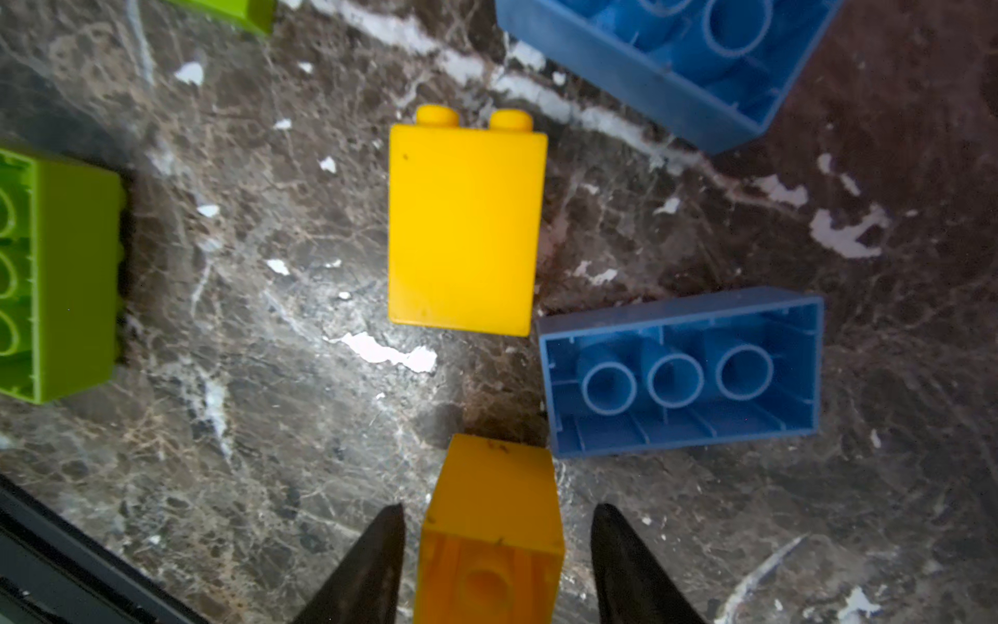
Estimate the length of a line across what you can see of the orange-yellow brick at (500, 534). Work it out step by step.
True span ≈ 3.2 cm
Endpoints: (422, 527), (563, 540)
Apparent span = √((563 - 422)² + (540 - 527)²) = 142 px
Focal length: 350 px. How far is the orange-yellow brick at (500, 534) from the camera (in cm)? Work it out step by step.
Depth = focal length · true span / apparent span = 350 · 3.2 / 142 = 7.9 cm
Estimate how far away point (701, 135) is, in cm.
8.5
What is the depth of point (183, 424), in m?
0.12
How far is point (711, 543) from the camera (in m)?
0.12
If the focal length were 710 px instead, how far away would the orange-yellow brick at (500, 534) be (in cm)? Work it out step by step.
Depth = focal length · true span / apparent span = 710 · 3.2 / 142 = 16.0 cm
